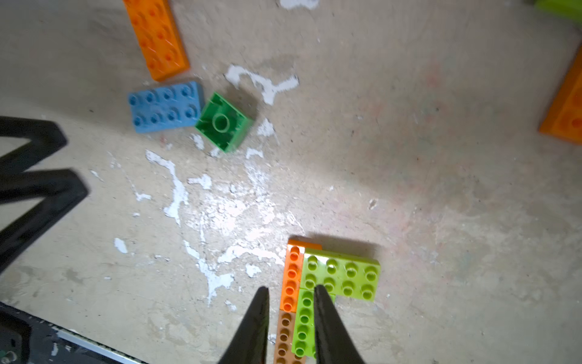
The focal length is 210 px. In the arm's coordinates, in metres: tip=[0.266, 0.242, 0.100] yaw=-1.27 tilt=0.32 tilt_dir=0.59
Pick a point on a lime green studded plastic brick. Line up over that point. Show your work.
Lime green studded plastic brick: pixel (348, 274)
Spot straight below the gripper: (301, 223)
Gap right in the image ≈ 0.041 m
Gap up in the image ≈ -0.033 m
Image right, in the arm's axes = (cos(yaw), sin(yaw)) = (cos(-1.27), sin(-1.27)) = (0.296, -0.955)
Image up, in the arm's axes = (-sin(yaw), cos(yaw)) = (0.955, 0.296)
Move = gap right × image right + gap up × image up = 0.041 × (0.296, -0.955) + (-0.033) × (0.955, 0.296) = (-0.019, -0.049) m
Target = tip + move = (0.266, 0.242) + (-0.019, -0.049) = (0.247, 0.193) m
Distance to move = √((-0.019)² + (-0.049)²) = 0.053 m
Already lined up (within 0.02 m)? 0.053 ≥ 0.02, so no
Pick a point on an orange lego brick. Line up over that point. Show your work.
Orange lego brick: pixel (150, 13)
Spot straight below the gripper: (301, 223)
Gap right in the image ≈ -0.121 m
Gap up in the image ≈ 0.163 m
Image right, in the arm's axes = (cos(yaw), sin(yaw)) = (cos(-1.27), sin(-1.27)) = (0.296, -0.955)
Image up, in the arm's axes = (-sin(yaw), cos(yaw)) = (0.955, 0.296)
Move = gap right × image right + gap up × image up = -0.121 × (0.296, -0.955) + 0.163 × (0.955, 0.296) = (0.120, 0.164) m
Target = tip + move = (0.266, 0.242) + (0.120, 0.164) = (0.386, 0.406) m
Distance to move = √(0.120² + 0.164²) = 0.203 m
Already lined up (within 0.02 m)? 0.203 ≥ 0.02, so no
